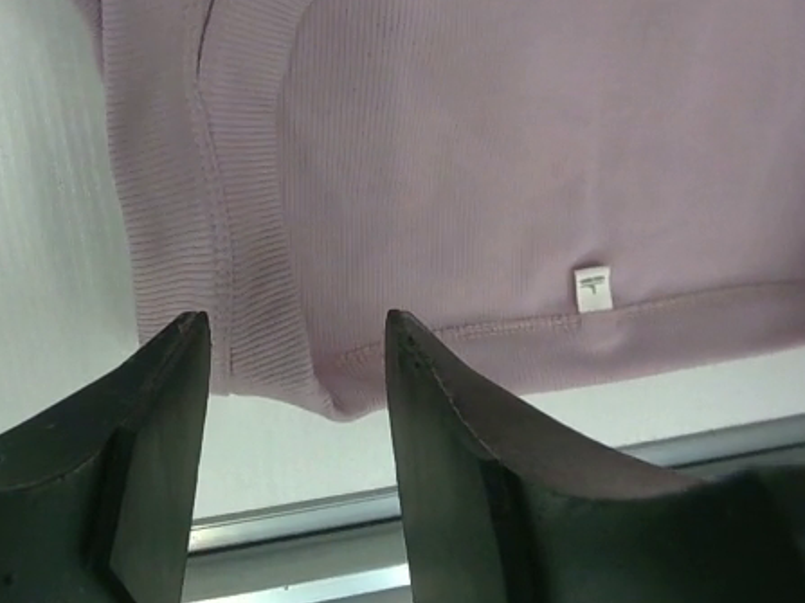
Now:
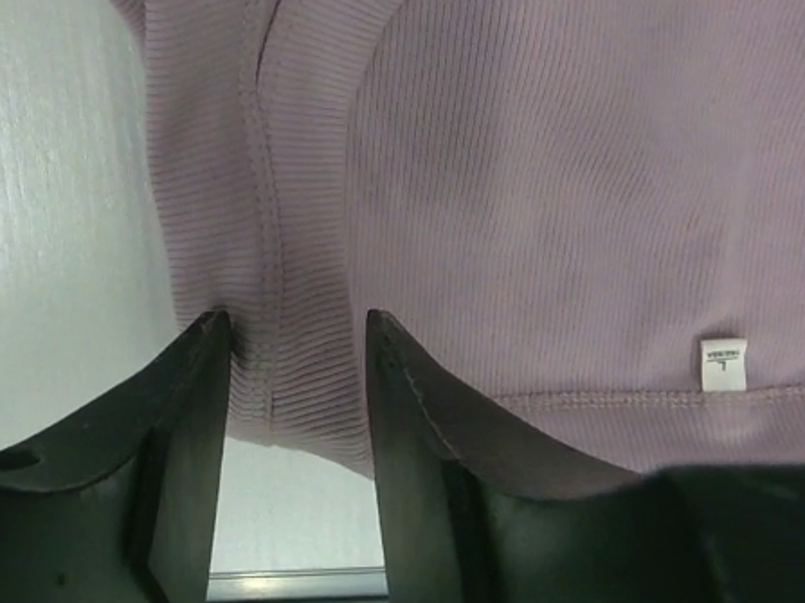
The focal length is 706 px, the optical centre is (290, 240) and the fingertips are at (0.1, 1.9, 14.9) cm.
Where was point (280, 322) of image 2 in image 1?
[232, 286]
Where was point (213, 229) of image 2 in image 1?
[168, 207]
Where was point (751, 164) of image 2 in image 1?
[600, 119]
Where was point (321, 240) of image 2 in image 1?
[264, 212]
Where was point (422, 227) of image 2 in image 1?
[342, 192]
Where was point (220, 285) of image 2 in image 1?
[177, 258]
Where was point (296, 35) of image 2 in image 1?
[228, 34]
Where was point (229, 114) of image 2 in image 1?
[177, 105]
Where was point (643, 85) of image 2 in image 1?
[510, 60]
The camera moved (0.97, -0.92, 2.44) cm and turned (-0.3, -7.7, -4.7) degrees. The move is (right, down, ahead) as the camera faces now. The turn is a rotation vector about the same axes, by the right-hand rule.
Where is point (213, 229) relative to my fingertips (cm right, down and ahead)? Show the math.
Match in image 1: (168, 207)
Lens distortion: small
Corrected for the turn = (168, 207) rotated by (0.3, 7.7, 4.7) degrees = (267, 198)
Disparity in x = 267 - 213 = 54 px
Pixels from centre = 267 - 290 = -23 px
Depth = (focal length · move right - pixels from centre · move ahead) / disparity = (706 · 0.97 - (-23) · 2.44) / 54 = (684.82 - (-56.12)) / 54 = 740.94 / 54 = 13.7 cm
Right of the camera = (x - centre x) · depth / focal length = (213 - 290) · 13.7 / 706 = -1.5 cm
Down from the camera = (y - centre y) · depth / focal length = (229 - 240) · 13.7 / 706 = -0.2 cm
Offset = (right, down, depth) - fingertips = (-1.5, -0.2, 13.7) - (0.1, 1.9, 14.9) = (-1.6, -2.1, -1.2) cm
Would the fingertips close on that exact spot? no
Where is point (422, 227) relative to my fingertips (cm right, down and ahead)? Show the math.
Match in image 1: (342, 192)
Lens distortion: small
Corrected for the turn = (342, 192) rotated by (0.3, 7.7, 4.7) degrees = (443, 196)
Disparity in y = 196 - 227 = -31 px
Pixels from centre = 196 - 240 = -44 px
Depth = (focal length · move down - pixels from centre · move ahead) / disparity = (706 · (-0.92) - (-44) · 2.44) / (-31) = (-649.52 - (-107.36)) / (-31) = -542.16 / (-31) = 17.5 cm
Right of the camera = (x - centre x) · depth / focal length = (422 - 290) · 17.5 / 706 = 3.3 cm
Down from the camera = (y - centre y) · depth / focal length = (227 - 240) · 17.5 / 706 = -0.3 cm
Offset = (right, down, depth) - fingertips = (3.3, -0.3, 17.5) - (0.1, 1.9, 14.9) = (3.2, -2.2, 2.6) cm
Would the fingertips close on that exact spot? no
